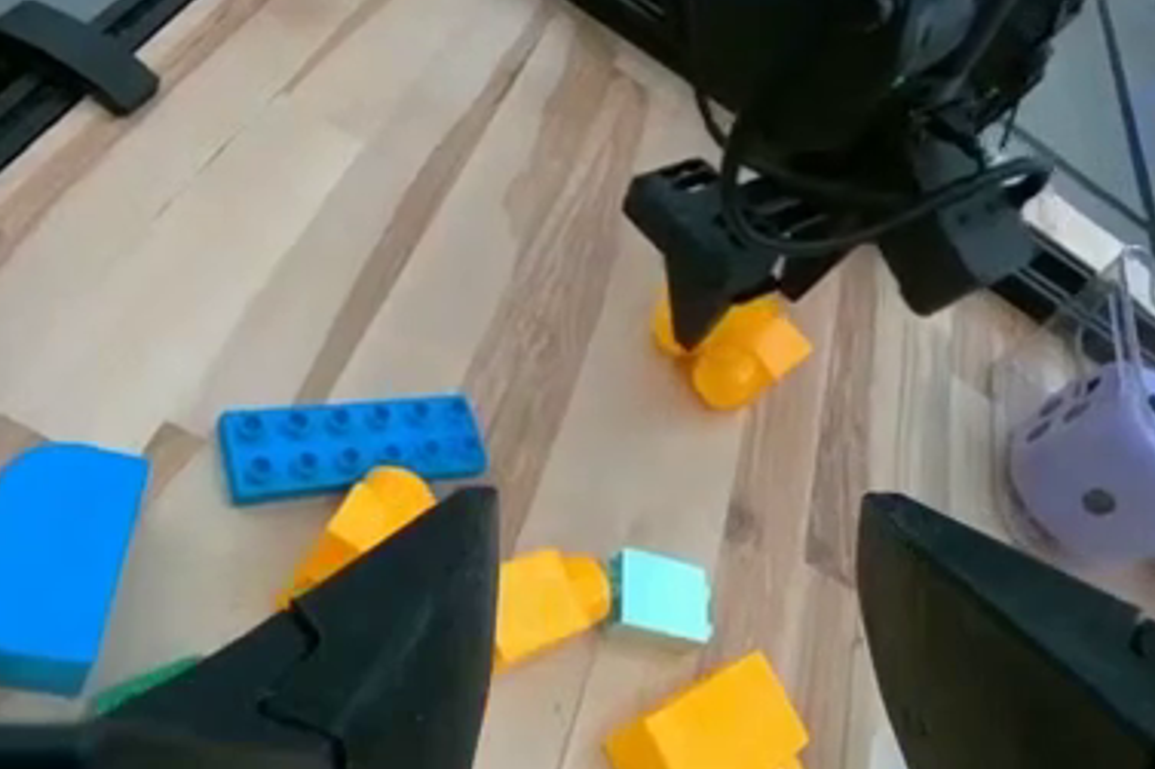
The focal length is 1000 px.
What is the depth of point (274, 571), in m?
0.33
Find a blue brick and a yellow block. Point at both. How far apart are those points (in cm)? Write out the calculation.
Blue brick: pixel (298, 448), depth ≈ 34.9 cm
Yellow block: pixel (706, 755), depth ≈ 34.2 cm
Gap in the image plane ≈ 17.6 cm
Depth gap = 34.9 − 34.2 = 0.7 cm
Total distance = √(gap in the image plane² + depth gap²) = √(17.6² + 0.7²) = 17.6 cm
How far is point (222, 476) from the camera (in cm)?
34.0
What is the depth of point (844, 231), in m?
0.36
